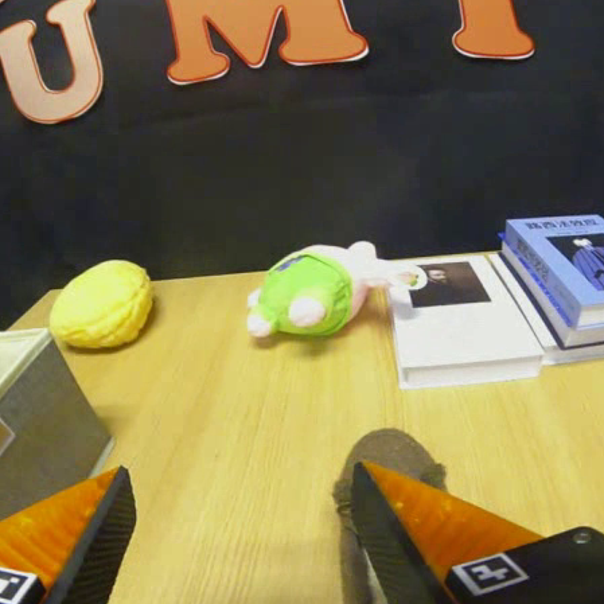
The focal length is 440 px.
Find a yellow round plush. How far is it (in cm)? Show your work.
Location: (102, 303)
Endpoints: (54, 304), (151, 304)
Size in pixels = 151 - 54 = 97 px
Real size: about 14.5 cm
Depth = focal length * real size / size in pixels = 440 * 14.5 / 97 = 65.8 cm
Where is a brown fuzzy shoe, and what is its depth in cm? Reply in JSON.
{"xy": [384, 447], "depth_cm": 29.2}
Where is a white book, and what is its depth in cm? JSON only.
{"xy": [468, 343], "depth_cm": 42.0}
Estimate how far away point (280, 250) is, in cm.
86.4
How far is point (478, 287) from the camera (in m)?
0.511
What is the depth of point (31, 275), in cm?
107.4
